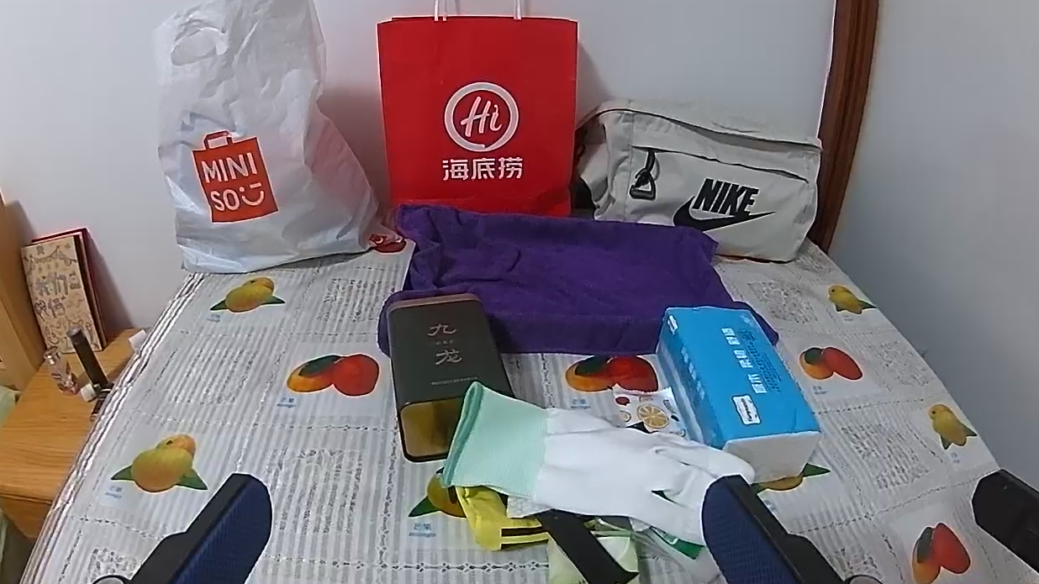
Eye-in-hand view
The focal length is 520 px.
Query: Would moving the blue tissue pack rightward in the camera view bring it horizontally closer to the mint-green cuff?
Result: No.
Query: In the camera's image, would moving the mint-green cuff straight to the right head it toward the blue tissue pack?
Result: Yes.
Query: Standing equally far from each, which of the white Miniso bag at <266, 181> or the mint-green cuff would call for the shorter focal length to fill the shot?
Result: The white Miniso bag.
